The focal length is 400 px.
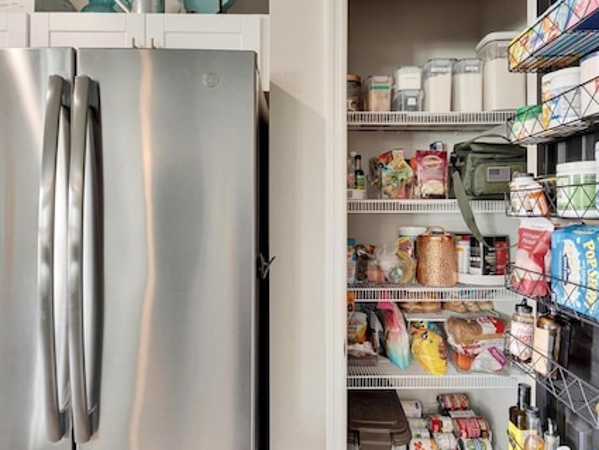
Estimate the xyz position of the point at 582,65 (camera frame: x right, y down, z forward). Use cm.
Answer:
(61, -34, 86)

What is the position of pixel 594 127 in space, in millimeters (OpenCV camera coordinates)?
(689, -229, 944)

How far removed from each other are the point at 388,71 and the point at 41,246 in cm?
138

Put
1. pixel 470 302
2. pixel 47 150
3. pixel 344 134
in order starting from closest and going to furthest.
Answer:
pixel 47 150, pixel 344 134, pixel 470 302

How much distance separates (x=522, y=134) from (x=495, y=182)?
0.30 metres

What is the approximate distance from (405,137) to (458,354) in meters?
0.84

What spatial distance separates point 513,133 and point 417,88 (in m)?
0.40

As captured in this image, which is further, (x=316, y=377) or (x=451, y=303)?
(x=451, y=303)

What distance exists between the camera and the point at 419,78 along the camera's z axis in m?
1.39

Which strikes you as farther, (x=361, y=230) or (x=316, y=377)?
(x=361, y=230)

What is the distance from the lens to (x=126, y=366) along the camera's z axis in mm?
940

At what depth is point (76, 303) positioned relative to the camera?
0.89 m

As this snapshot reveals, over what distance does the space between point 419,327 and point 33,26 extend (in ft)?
5.55

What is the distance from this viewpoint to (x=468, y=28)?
5.44 ft

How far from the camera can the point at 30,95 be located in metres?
0.92

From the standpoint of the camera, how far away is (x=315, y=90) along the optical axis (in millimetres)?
1210

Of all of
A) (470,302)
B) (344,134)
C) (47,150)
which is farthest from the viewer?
(470,302)

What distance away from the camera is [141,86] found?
0.92m

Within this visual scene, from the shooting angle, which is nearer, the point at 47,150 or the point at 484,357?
the point at 47,150

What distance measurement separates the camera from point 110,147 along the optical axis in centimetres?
93

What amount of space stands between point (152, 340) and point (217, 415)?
0.23 metres

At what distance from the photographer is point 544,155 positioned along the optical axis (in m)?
1.15

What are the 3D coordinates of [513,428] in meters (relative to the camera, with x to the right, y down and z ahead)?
(0.60, 0.57, 1.17)
